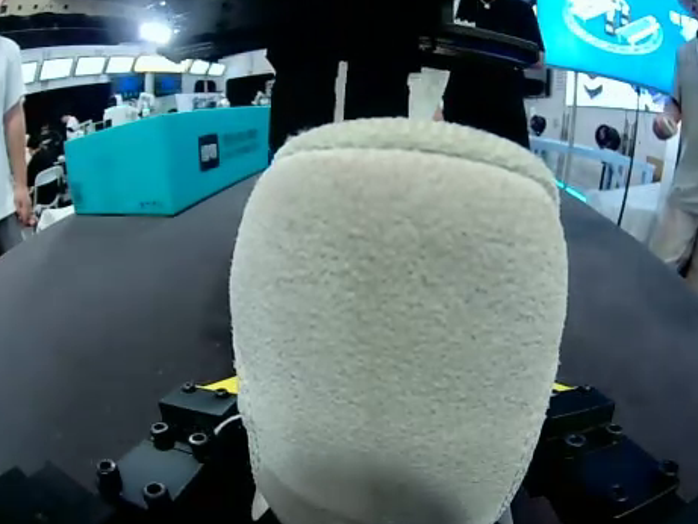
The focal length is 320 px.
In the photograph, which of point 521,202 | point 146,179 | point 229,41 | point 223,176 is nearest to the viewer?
point 521,202

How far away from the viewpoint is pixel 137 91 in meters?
4.38

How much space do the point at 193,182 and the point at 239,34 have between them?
0.40 metres

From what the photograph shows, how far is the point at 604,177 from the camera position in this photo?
2263 mm

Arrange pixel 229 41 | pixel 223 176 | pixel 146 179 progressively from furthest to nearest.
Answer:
pixel 223 176
pixel 146 179
pixel 229 41

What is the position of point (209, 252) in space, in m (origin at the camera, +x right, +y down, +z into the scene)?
(-0.138, -0.008, 0.295)

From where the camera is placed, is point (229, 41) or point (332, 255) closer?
point (332, 255)

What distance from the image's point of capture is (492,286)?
4.3 cm

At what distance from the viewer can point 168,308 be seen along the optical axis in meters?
0.21

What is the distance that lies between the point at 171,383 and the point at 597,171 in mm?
3797

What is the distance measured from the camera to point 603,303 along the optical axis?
0.20 meters

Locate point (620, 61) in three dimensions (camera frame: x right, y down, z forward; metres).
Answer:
(1.168, -0.893, 0.814)

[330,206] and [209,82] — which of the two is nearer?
[330,206]

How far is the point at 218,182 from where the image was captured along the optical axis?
0.49m

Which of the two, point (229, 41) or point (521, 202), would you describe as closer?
point (521, 202)

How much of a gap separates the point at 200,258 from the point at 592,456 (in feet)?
1.02

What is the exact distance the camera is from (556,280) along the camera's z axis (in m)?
0.04

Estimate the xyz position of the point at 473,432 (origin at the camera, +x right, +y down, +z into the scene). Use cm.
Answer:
(1.9, 2.8, 4.4)

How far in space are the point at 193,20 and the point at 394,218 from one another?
0.322ft

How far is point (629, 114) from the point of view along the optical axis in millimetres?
2162

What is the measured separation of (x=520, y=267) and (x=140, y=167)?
0.48 metres

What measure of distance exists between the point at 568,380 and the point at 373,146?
0.556 ft

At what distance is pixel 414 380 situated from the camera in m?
0.04
